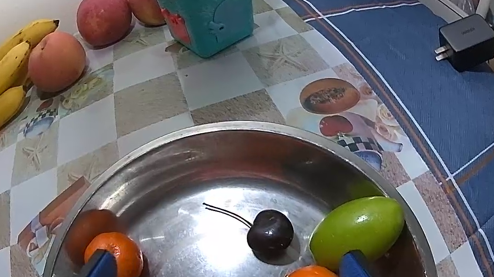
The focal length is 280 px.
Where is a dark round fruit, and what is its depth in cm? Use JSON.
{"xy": [269, 236], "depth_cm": 15.6}
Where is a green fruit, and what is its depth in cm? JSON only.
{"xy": [369, 225], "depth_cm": 12.6}
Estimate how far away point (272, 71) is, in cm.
24.2
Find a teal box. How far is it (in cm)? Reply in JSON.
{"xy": [210, 17], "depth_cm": 22.3}
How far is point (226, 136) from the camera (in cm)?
17.9
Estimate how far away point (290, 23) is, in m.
0.277
